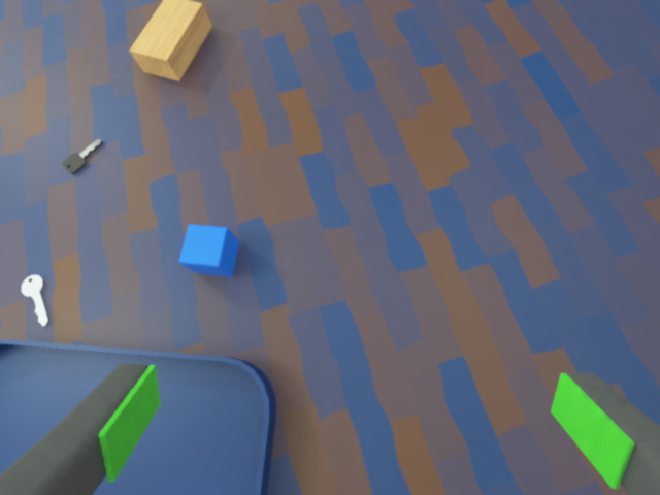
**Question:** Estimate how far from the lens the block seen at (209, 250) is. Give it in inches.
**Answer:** Approximately 11.5 inches

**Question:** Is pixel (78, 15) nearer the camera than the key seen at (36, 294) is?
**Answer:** No

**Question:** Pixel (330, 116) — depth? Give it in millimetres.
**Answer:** Approximately 369 millimetres

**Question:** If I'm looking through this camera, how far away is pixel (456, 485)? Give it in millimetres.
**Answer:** Approximately 257 millimetres

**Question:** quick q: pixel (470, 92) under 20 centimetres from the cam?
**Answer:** No

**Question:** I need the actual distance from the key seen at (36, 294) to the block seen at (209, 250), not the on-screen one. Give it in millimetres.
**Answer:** Approximately 173 millimetres

